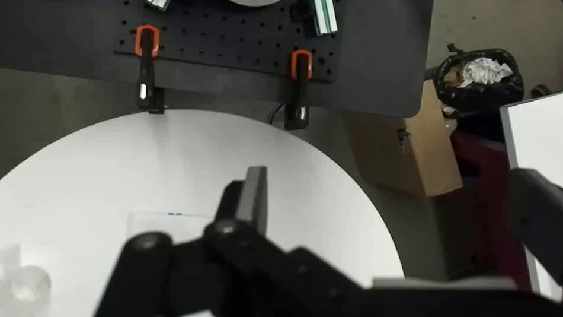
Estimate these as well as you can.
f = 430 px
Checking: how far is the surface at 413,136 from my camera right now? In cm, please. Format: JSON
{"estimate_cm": 113.7}
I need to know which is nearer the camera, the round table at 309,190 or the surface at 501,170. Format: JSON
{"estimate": "round table at 309,190"}
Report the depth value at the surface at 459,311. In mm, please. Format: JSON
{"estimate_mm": 89}
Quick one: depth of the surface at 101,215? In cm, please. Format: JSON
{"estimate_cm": 81.8}
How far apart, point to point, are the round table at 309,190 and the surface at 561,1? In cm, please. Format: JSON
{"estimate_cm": 160.4}
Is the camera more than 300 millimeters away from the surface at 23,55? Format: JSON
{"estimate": true}
